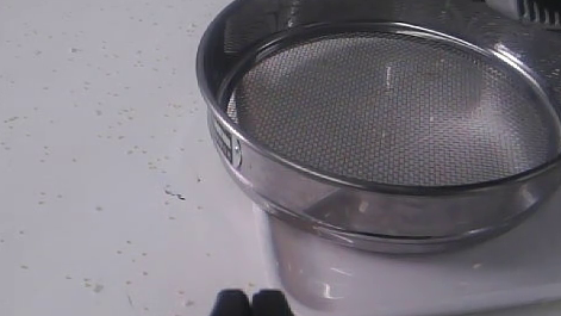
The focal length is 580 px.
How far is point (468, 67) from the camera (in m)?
0.367
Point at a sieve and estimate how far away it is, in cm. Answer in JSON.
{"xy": [394, 118], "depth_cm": 34.4}
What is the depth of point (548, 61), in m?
0.334
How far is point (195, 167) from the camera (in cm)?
34.1
